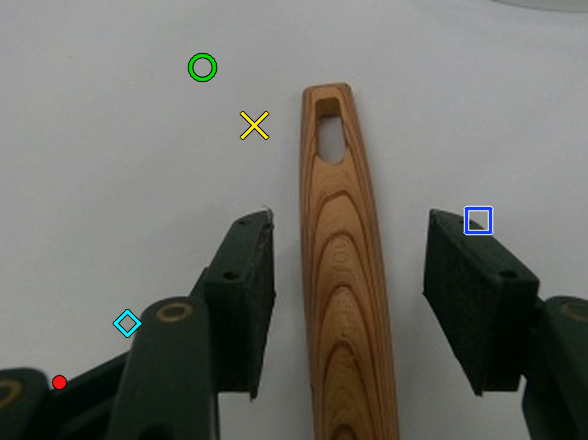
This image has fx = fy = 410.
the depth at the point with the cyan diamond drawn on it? roughly 5.1 inches
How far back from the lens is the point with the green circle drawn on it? roughly 5.6 inches
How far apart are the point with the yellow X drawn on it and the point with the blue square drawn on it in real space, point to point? roughly 3.1 inches
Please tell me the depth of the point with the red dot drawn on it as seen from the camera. roughly 5.1 inches
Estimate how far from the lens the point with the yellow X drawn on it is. roughly 5.4 inches
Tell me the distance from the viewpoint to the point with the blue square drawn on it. roughly 4.8 inches
